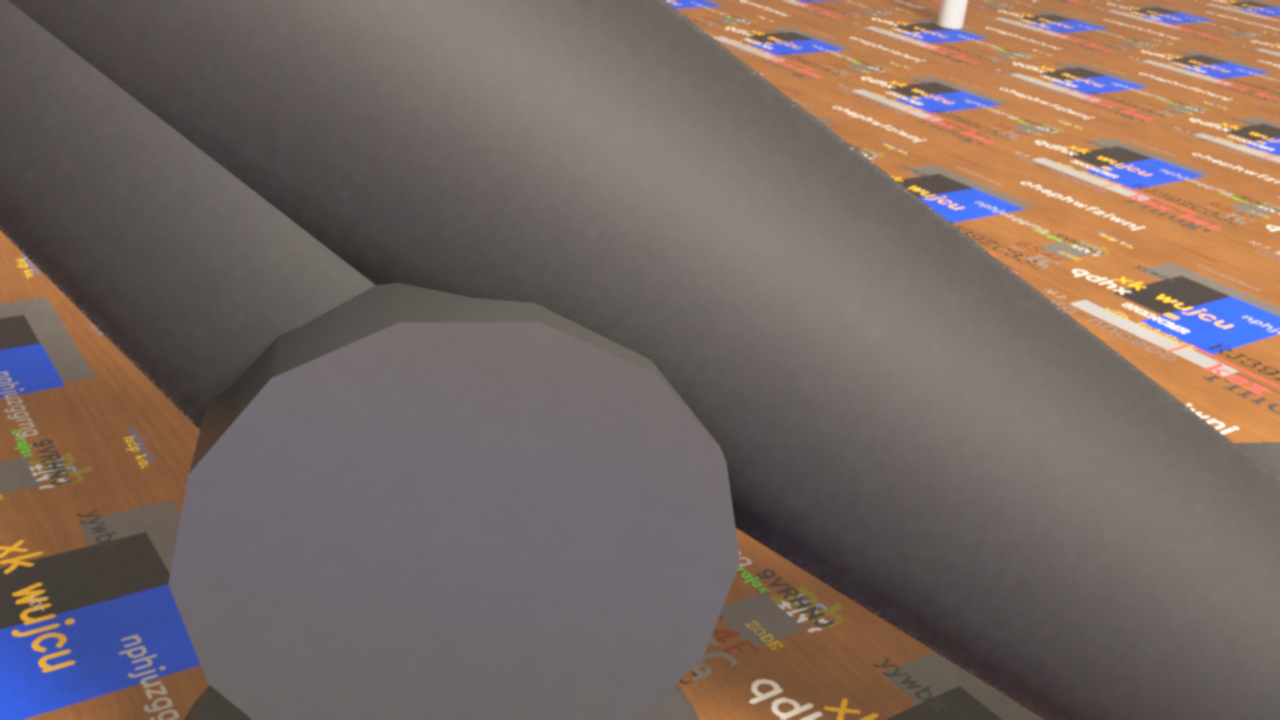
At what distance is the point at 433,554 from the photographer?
0.817 ft

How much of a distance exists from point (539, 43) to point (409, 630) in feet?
0.378

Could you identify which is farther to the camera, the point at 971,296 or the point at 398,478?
the point at 971,296

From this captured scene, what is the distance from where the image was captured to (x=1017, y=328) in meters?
0.269

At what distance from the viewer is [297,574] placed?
0.807 ft

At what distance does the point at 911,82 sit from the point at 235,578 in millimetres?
1065

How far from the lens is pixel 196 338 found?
0.243 m

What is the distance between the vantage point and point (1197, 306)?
0.766m

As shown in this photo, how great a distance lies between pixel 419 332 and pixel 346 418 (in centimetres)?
2.1

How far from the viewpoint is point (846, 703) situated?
1.397 ft

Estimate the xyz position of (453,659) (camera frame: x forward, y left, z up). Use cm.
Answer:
(26.1, 3.7, -6.0)

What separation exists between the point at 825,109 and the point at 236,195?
91.6 cm

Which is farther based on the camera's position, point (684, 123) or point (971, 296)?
point (971, 296)

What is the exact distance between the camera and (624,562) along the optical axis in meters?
0.257

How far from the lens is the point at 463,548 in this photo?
0.250 m

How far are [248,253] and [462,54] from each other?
5.4 centimetres

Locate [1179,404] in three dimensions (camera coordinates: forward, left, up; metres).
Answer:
(0.307, -0.127, -0.010)

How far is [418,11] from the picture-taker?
21.6 cm

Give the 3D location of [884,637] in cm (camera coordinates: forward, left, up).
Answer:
(45.9, -8.6, -9.7)

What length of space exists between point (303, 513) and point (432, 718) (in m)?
0.056

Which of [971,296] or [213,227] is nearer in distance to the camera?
[213,227]
